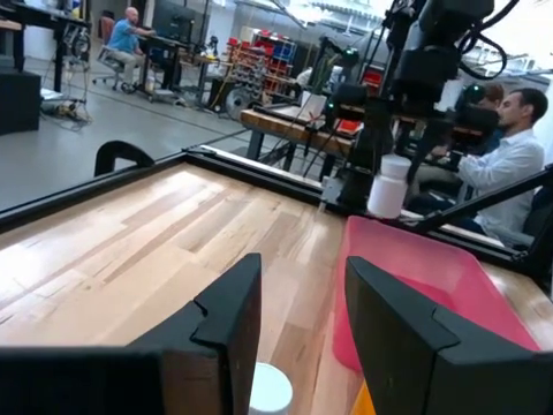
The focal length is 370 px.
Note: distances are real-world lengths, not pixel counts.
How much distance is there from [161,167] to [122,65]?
4.59 metres

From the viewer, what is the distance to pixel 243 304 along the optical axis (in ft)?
0.24

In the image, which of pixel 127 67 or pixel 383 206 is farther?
pixel 127 67

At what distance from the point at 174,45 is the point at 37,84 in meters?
1.77

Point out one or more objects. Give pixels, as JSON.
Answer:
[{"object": "tray", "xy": [410, 277]}]

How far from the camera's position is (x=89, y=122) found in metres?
4.06

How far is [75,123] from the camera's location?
3.95m

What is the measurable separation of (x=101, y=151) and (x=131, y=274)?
349 mm

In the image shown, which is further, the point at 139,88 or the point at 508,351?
the point at 139,88

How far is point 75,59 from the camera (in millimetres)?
4088

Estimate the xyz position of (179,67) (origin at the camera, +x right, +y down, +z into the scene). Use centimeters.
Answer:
(-124.7, -179.2, 477.1)

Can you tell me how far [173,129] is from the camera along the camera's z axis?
4.41m

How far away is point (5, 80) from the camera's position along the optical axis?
3.03 meters

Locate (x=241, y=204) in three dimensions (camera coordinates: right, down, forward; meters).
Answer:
(-0.063, -0.005, 0.667)

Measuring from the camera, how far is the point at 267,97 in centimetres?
395.2

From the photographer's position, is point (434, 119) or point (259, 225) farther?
point (259, 225)

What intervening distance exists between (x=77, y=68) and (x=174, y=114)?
4.042 feet

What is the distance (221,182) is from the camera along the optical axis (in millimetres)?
744
